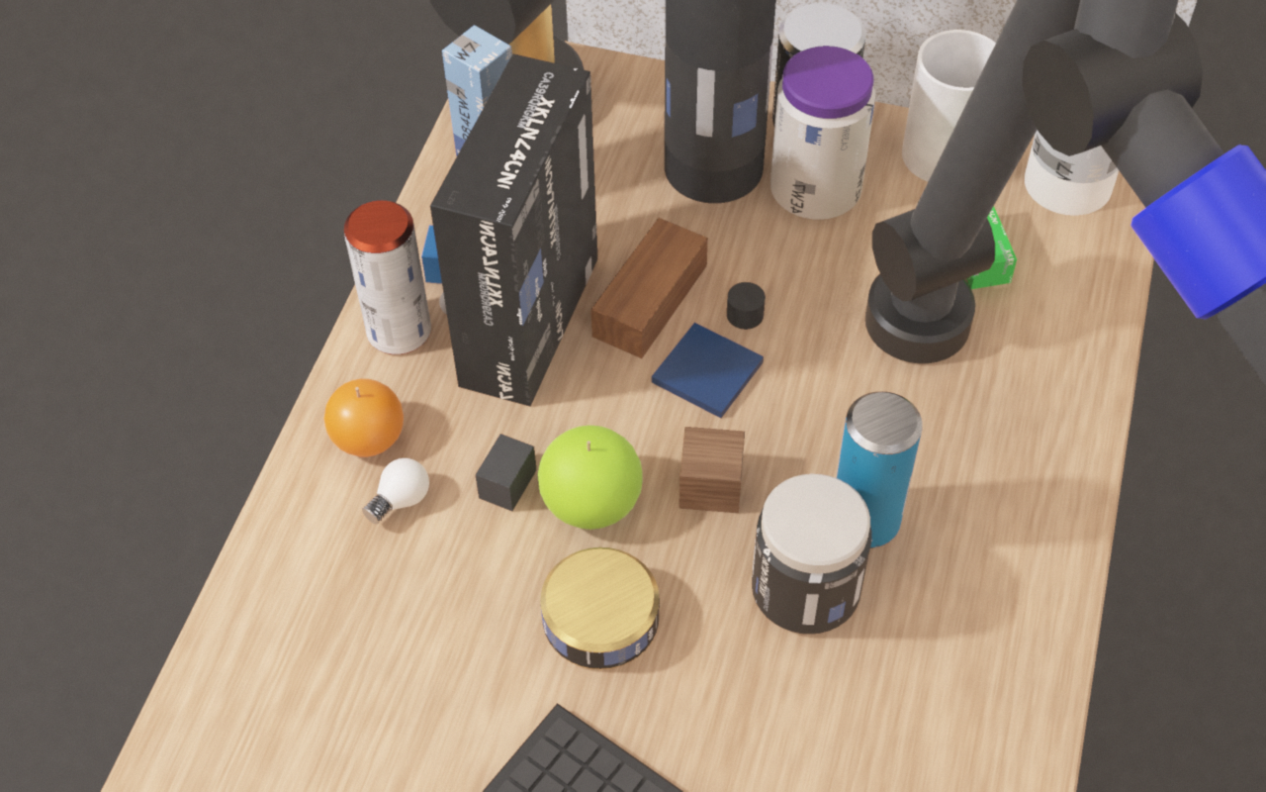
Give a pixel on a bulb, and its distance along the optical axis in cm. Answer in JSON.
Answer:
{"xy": [398, 489], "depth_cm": 126.6}

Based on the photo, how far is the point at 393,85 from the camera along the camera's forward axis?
9.261 ft

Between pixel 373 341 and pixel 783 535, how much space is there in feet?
1.323

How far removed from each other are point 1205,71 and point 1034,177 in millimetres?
1536

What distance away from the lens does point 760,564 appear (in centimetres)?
118.9

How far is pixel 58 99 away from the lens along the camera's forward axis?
9.222 ft

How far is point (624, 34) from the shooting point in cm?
193.0

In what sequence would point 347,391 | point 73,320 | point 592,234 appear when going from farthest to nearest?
point 73,320, point 592,234, point 347,391

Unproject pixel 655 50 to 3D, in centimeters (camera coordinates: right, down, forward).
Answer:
(2.5, -39.4, 193.8)

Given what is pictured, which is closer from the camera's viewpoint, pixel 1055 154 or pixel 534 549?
pixel 534 549

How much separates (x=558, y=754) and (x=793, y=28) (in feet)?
2.145

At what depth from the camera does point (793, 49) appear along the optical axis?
142.9cm

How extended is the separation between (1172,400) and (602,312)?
1.340 meters

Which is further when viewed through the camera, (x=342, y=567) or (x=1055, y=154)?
(x=1055, y=154)

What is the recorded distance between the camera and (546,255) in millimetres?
1276

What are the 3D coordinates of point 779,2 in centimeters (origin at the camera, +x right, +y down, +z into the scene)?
(15.9, -42.5, 182.9)

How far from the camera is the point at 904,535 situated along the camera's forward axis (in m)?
1.274

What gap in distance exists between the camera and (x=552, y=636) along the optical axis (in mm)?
1200
